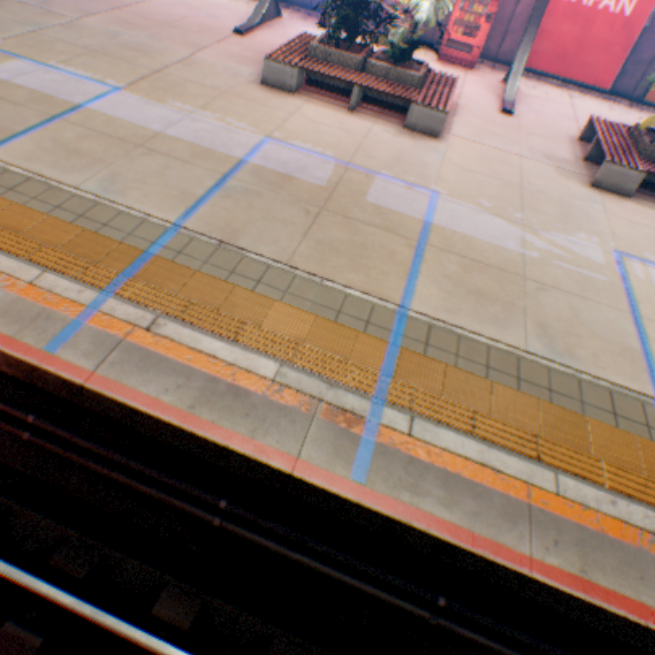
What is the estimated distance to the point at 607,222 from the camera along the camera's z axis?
9084 millimetres

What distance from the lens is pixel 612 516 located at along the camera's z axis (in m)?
4.94

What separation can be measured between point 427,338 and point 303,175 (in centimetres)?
360

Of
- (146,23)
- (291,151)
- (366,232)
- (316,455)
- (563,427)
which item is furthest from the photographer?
(146,23)

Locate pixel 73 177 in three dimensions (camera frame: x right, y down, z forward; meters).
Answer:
(-3.47, -2.06, 6.69)

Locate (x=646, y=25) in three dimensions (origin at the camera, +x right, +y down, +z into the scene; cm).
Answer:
(863, -824, 1351)

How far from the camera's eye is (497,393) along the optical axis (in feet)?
18.5

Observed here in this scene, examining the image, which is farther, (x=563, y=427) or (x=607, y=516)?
(x=563, y=427)

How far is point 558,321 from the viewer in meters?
6.75

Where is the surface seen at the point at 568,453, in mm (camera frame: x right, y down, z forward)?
(2293, 1163, 5285)

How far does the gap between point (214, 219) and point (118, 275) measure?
1610mm

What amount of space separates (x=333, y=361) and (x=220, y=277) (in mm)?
1692

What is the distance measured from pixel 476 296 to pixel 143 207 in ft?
14.7

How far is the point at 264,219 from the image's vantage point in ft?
22.8

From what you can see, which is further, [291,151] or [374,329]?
[291,151]

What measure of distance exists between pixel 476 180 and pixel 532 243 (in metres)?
1.88

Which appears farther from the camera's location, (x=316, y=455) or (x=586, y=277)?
(x=586, y=277)

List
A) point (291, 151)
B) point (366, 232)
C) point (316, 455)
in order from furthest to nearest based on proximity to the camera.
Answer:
point (291, 151), point (366, 232), point (316, 455)

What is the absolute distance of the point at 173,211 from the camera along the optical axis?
21.8ft

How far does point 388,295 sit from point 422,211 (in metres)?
2.31

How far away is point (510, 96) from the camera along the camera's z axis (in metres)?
12.7

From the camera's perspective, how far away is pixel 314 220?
283 inches

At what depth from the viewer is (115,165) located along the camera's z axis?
7.10 meters
